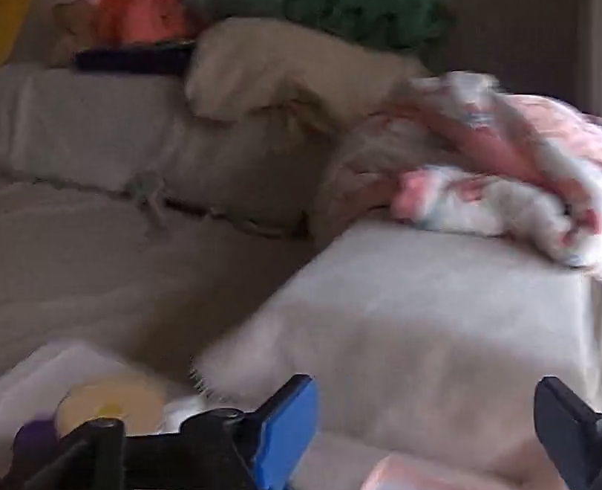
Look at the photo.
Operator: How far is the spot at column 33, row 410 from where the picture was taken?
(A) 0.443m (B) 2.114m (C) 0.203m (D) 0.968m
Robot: A
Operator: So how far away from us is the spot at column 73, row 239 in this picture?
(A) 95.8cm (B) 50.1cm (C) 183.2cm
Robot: A
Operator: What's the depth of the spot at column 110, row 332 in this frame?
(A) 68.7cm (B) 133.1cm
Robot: A
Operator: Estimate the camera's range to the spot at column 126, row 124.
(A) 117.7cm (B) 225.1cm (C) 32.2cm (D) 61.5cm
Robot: A
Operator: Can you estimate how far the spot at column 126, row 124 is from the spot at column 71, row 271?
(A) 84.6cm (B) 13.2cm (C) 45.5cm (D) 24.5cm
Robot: C
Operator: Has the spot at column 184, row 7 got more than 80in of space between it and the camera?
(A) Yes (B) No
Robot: B
